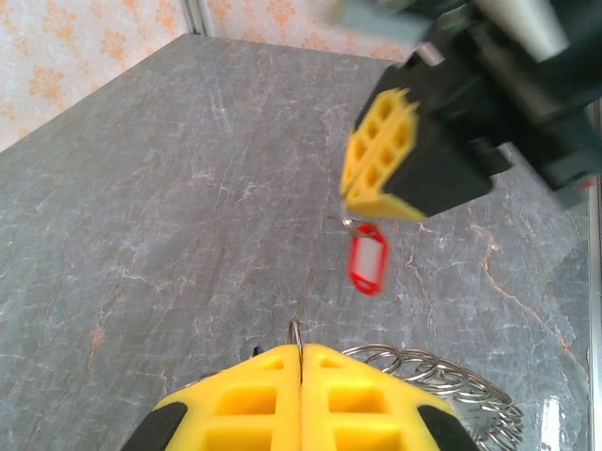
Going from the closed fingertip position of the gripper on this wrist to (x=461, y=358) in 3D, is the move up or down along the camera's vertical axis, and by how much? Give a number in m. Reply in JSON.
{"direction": "down", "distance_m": 0.065}

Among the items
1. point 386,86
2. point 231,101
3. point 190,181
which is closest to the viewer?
point 386,86

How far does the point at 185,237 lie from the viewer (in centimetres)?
37.9

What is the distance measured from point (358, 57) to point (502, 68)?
0.54m

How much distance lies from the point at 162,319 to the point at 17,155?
37.2cm

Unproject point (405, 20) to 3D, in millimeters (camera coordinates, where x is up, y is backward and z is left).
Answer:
(63, -112, -33)

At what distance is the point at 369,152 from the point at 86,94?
611mm

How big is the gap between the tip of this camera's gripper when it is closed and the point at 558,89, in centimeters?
11.4

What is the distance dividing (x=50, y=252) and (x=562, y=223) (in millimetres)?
512

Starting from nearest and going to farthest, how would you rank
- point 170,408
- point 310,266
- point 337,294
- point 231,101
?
point 170,408 < point 337,294 < point 310,266 < point 231,101

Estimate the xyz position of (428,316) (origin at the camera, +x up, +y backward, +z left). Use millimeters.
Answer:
(-73, -301, -108)

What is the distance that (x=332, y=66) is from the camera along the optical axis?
602 millimetres

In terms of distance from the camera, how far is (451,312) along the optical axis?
0.988 ft

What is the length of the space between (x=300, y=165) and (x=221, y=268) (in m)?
0.16

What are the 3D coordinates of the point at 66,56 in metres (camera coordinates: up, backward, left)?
(0.266, -0.575, 0.361)

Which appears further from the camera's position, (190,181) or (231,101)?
(231,101)

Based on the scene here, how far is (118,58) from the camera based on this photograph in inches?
25.92

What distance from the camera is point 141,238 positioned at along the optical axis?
1.257 feet

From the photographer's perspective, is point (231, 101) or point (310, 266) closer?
point (310, 266)

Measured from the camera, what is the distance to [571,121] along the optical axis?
0.12 metres

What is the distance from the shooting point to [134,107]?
22.17 inches

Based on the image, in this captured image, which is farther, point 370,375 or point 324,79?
point 324,79

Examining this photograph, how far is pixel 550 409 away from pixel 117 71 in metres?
0.75

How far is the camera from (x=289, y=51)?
0.65 m

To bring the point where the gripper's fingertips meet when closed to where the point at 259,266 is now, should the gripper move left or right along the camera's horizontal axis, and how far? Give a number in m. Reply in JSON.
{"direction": "left", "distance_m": 0.036}

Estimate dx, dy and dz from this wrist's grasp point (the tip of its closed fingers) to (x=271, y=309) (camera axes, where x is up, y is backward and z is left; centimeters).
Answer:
(-3.6, -22.3, 2.3)

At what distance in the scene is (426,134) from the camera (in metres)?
0.14
